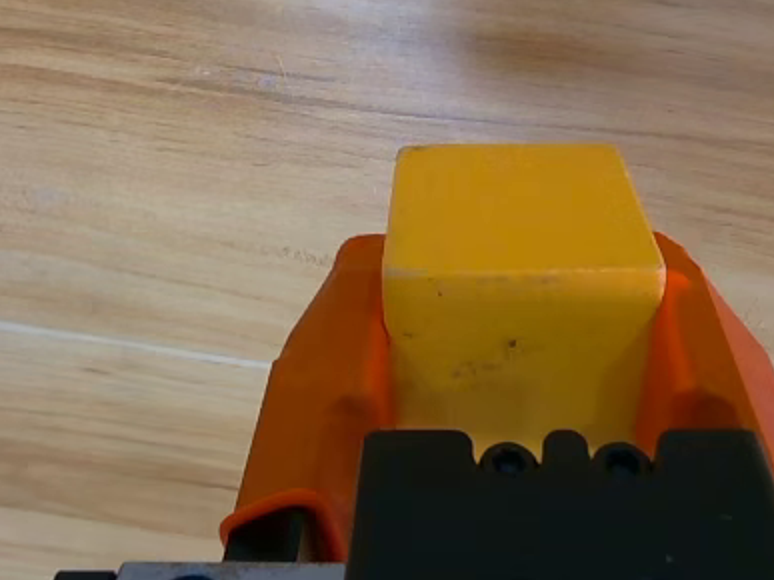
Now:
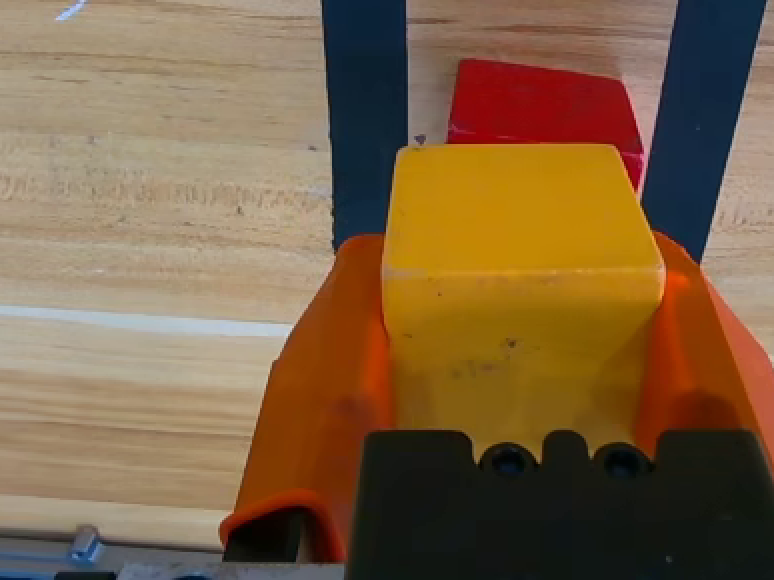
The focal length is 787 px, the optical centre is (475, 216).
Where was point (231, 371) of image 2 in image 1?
out of view
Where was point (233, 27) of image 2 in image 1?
out of view
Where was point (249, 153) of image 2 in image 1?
out of view
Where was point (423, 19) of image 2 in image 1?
out of view
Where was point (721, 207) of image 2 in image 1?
out of view
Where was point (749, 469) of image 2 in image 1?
on the gripper
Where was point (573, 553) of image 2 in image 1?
on the gripper
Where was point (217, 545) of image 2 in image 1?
out of view
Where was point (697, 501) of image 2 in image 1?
on the gripper
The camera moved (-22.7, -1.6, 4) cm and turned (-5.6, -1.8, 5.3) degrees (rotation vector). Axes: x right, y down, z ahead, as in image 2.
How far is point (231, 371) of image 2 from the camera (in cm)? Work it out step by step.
Same point in image 1: out of view, so can't triangulate
Estimated depth ≈ 24.7 cm
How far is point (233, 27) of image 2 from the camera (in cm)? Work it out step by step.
Same point in image 1: out of view, so can't triangulate
Estimated depth ≈ 18.6 cm
